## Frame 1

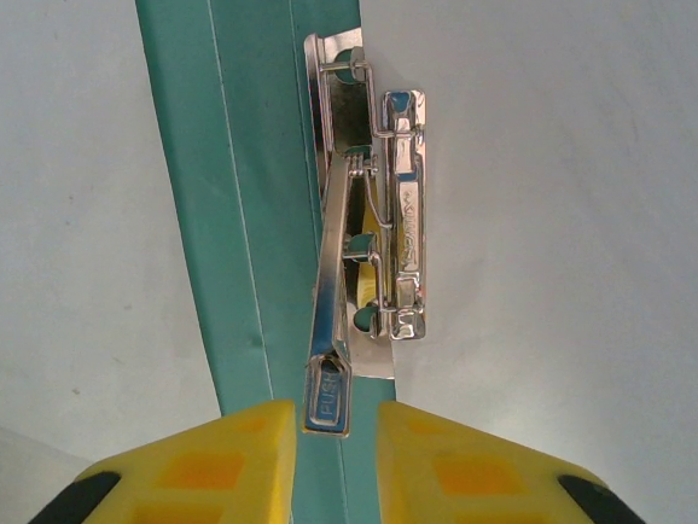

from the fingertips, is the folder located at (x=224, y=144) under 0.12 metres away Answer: Yes
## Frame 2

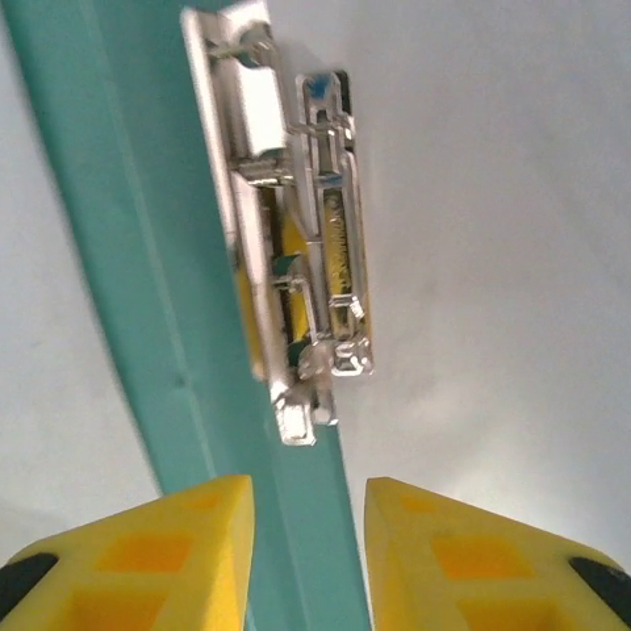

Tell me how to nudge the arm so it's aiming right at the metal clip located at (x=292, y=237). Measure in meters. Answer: left by 0.004, up by 0.035
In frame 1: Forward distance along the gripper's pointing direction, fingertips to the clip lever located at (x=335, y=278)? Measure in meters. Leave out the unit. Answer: 0.022
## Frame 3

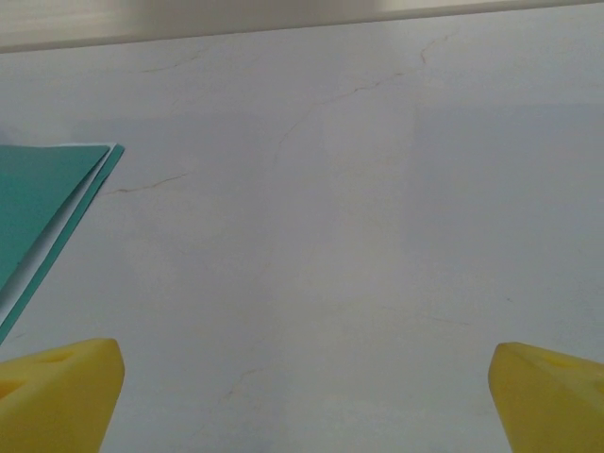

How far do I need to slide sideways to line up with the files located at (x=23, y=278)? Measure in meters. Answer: left by 0.164
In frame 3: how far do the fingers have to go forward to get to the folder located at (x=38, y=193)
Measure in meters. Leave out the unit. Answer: 0.171
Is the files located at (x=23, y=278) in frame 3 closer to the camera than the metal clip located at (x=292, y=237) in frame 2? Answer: No
